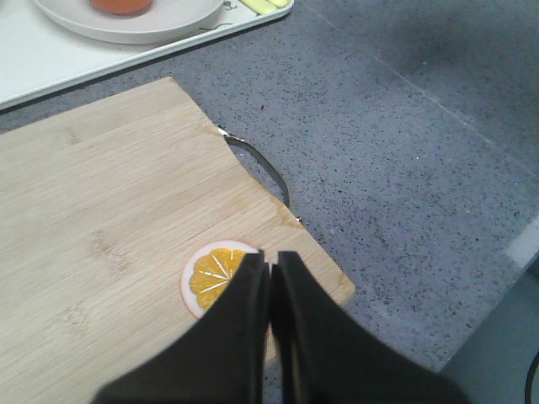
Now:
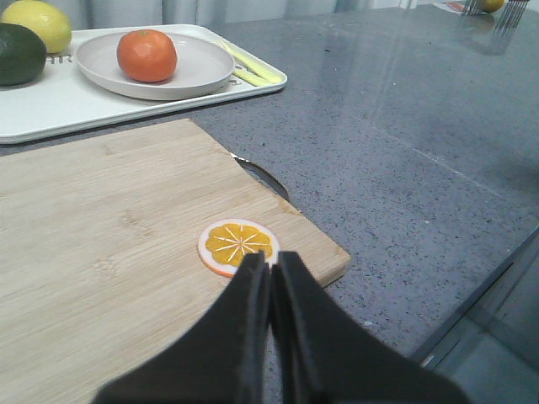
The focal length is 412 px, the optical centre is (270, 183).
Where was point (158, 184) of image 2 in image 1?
[135, 188]
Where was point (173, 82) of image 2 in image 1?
[155, 9]
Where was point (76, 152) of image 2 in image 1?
[35, 142]
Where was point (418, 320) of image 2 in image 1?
[424, 360]
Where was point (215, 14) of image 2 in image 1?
out of view
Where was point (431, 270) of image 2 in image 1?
[444, 289]
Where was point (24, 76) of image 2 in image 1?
out of view
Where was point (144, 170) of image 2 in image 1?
[118, 166]
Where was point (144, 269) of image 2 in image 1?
[120, 321]
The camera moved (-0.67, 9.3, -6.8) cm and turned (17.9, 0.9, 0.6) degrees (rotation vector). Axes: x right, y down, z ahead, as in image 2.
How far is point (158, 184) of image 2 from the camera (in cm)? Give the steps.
Match in image 1: (135, 188)
Lens distortion: small
With the camera's turn undone = (135, 188) rotated by (-17.9, -0.9, -0.6) degrees = (121, 324)
Shift in y = 324 - 184 = 140 px
Pixels from centre = 324 - 183 = 141 px
Depth = (focal length · move down - pixels from centre · move ahead) / shift = (412 · 9.3 - 141 · (-6.8)) / 140 = (3831.6 - (-958.8)) / 140 = 4790.4 / 140 = 34.2 cm
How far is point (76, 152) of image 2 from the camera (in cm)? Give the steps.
Match in image 1: (35, 142)
Lens distortion: small
With the camera's turn undone = (35, 142) rotated by (-17.9, -0.9, -0.6) degrees = (22, 275)
Shift in y = 275 - 152 = 123 px
Pixels from centre = 275 - 183 = 92 px
Depth = (focal length · move down - pixels from centre · move ahead) / shift = (412 · 9.3 - 92 · (-6.8)) / 123 = (3831.6 - (-625.6)) / 123 = 4457.2 / 123 = 36.2 cm
